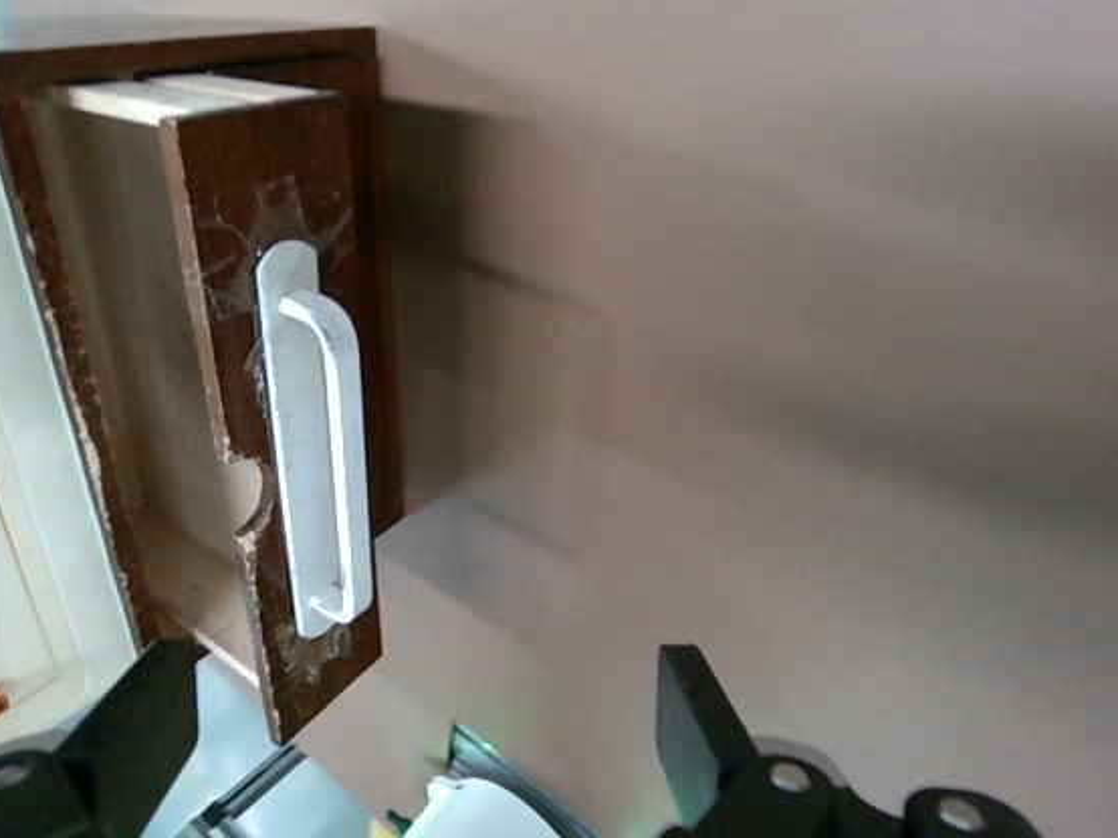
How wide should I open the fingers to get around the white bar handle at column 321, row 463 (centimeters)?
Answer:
4.0 cm.
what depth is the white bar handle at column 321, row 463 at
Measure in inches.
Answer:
14.0 in.
